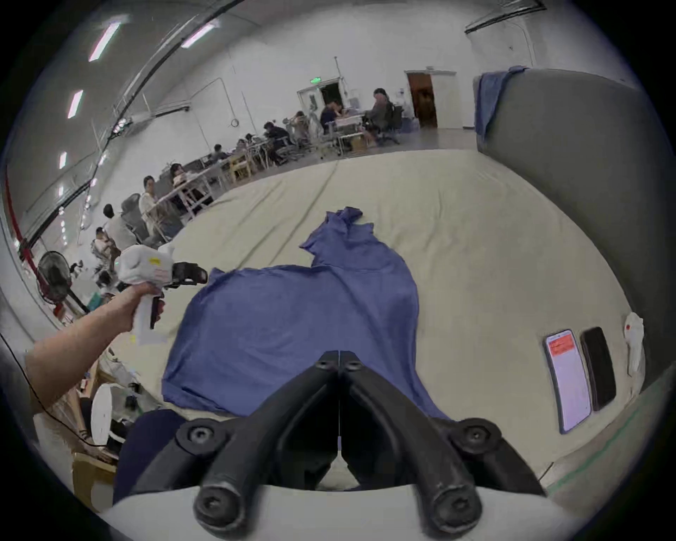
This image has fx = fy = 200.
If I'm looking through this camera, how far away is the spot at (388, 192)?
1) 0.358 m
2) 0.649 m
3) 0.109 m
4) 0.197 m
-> 2
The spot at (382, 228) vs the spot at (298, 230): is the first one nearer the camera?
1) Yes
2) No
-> 1
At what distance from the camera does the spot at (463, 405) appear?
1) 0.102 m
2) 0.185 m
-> 2
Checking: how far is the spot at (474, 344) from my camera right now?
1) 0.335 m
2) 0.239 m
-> 2
